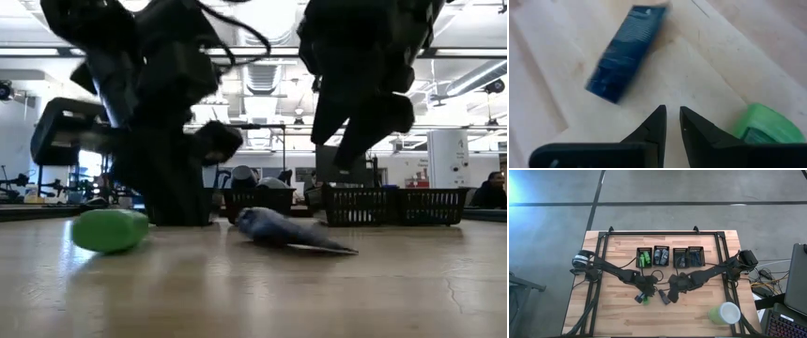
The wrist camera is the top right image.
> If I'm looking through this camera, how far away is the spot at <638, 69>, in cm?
13.8 centimetres or so.
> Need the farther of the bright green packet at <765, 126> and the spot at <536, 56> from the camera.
The spot at <536, 56>, I'd say.
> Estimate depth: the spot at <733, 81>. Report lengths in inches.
Somewhere near 5.1 inches.
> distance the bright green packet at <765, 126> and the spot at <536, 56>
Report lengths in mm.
Somewhere around 204 millimetres.
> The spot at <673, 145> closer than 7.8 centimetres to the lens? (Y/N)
N
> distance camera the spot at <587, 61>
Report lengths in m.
Its depth is about 0.144 metres.
